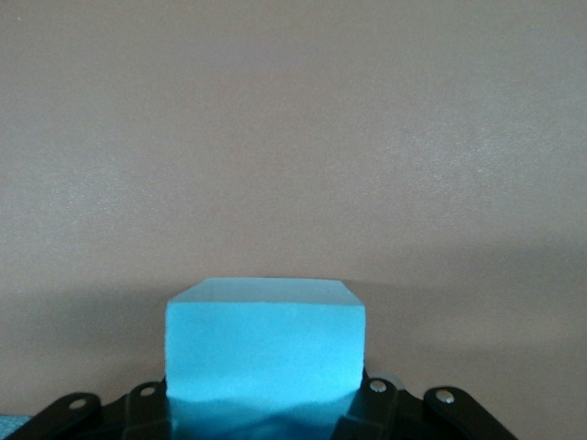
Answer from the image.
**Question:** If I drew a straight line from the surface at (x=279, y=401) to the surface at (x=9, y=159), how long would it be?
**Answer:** Looks like 185 mm.

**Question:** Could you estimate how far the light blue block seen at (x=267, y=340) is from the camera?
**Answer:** Estimated at 108 mm.

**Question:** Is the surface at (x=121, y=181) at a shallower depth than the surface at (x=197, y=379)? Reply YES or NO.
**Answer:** NO

